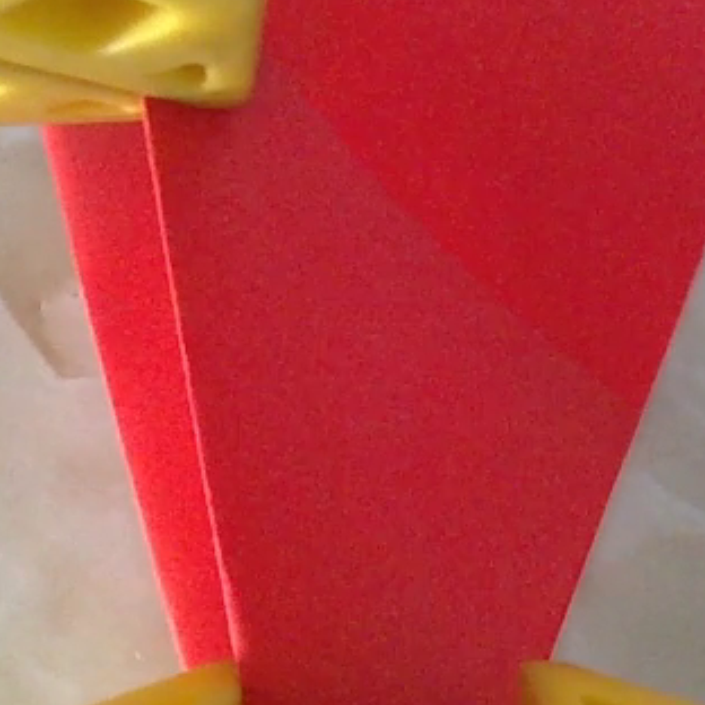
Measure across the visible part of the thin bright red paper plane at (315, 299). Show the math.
Physical size ≈ 8.6 cm
Opposite edges: (67, 206), (636, 420)
Size in pixels = √((636 − 67)² + (420 − 206)²) = 608 px
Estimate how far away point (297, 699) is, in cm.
9.4
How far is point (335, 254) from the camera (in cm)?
10.4
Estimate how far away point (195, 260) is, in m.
0.092
